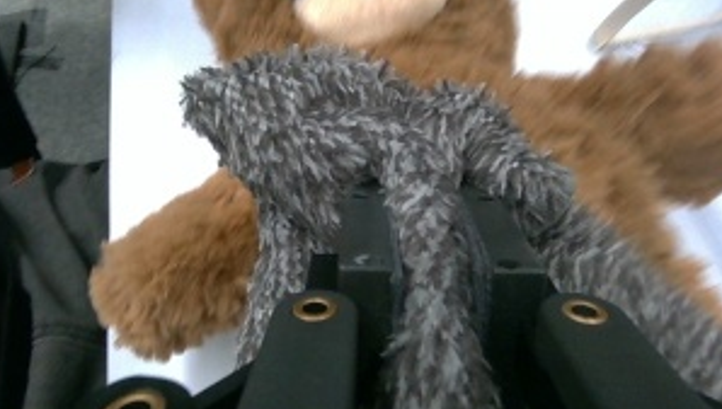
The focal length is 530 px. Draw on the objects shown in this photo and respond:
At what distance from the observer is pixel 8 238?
355mm

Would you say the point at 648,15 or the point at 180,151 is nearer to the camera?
the point at 180,151

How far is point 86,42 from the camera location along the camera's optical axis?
128.5cm

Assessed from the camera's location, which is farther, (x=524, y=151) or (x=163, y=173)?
(x=163, y=173)

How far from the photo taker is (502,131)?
0.104m

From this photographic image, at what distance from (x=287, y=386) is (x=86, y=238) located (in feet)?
1.216

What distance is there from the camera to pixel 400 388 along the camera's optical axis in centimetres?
6.8

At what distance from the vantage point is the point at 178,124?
0.951 ft

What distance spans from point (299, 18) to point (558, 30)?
0.194 metres

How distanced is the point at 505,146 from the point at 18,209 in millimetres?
394

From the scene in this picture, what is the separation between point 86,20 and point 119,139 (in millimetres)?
1263

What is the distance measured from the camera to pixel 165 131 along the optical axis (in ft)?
0.943

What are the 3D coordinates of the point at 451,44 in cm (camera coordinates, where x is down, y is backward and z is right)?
(-6.0, -19.5, 3.4)

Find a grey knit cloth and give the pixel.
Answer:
[386,139]

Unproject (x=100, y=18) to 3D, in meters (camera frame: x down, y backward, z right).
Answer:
(-0.477, -1.328, -0.665)

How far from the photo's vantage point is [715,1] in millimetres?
326

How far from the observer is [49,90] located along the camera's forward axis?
120.9 cm

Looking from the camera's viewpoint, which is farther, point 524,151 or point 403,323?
point 524,151
